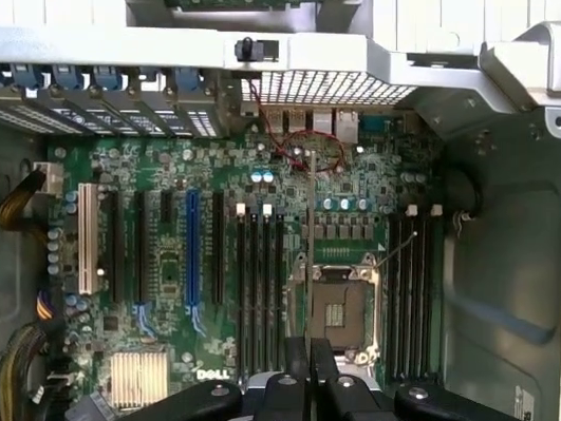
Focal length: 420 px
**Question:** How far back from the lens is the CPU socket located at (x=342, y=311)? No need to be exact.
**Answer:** 13 inches

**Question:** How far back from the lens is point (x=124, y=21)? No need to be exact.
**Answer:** 14 inches

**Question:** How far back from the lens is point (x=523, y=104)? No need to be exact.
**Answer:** 8 inches

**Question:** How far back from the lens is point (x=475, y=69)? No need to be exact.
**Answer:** 8 inches

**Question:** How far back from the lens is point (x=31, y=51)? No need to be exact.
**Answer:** 7 inches

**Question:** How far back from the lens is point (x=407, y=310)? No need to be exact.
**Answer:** 14 inches

